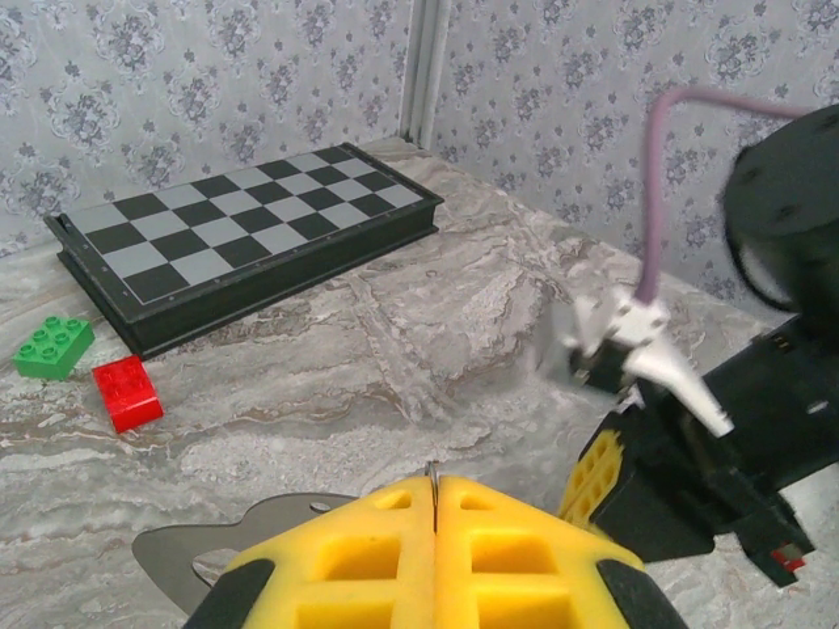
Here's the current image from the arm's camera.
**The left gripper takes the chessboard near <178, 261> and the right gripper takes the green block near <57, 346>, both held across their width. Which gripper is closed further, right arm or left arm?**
right arm

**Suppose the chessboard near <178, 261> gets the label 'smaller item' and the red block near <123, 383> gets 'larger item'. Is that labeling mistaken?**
yes

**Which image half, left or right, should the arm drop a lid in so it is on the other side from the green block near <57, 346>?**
right

